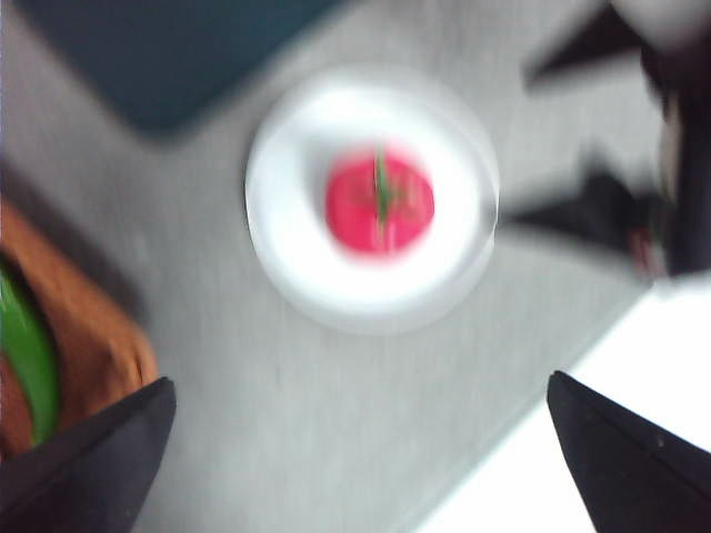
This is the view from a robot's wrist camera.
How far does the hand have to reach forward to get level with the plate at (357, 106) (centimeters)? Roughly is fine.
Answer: It's 29 centimeters.
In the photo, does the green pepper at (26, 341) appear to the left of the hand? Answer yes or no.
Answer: Yes
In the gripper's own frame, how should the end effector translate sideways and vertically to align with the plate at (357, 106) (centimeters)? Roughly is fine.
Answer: The in-plane displacement from the gripper axis to the plate at (357, 106) amounts to 1 centimeter left and 5 centimeters up.
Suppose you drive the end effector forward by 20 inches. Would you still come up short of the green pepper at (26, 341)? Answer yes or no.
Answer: No
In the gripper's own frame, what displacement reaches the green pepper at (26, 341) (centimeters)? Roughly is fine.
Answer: It's 21 centimeters left, 9 centimeters down and 18 centimeters forward in the gripper's frame.
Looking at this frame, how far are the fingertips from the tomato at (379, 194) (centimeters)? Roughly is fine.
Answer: About 24 centimeters from the tomato at (379, 194).
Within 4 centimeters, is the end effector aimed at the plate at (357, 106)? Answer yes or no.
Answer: No
